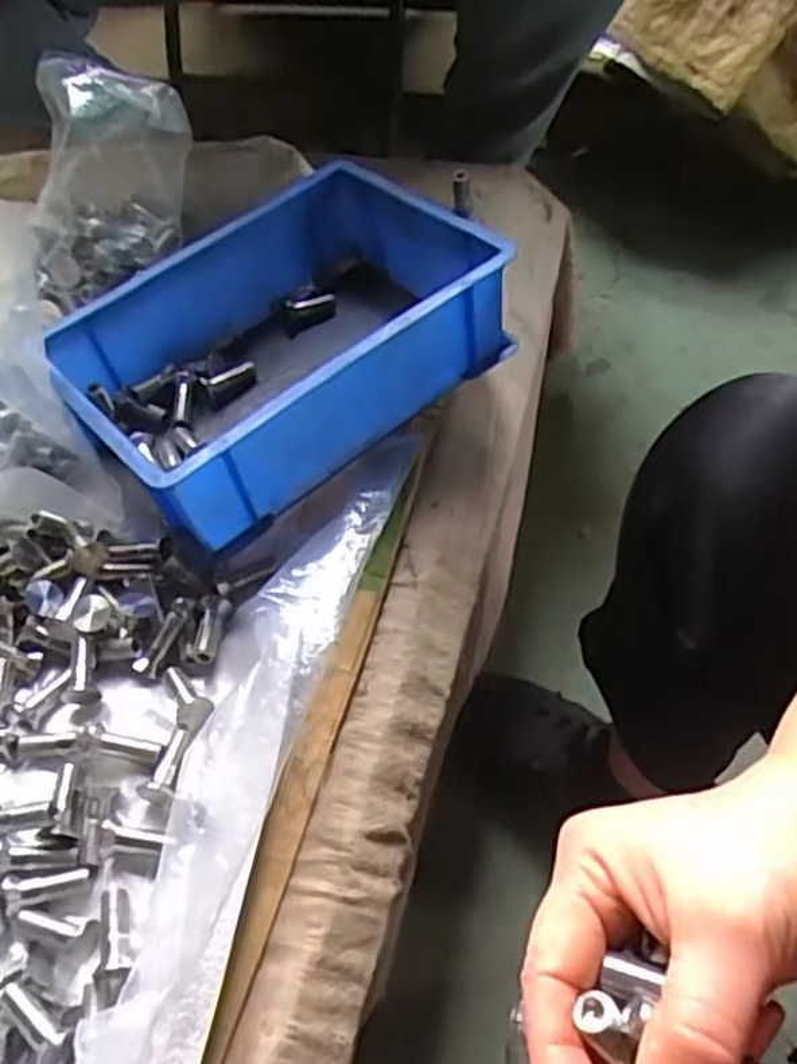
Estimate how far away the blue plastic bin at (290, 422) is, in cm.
50.0
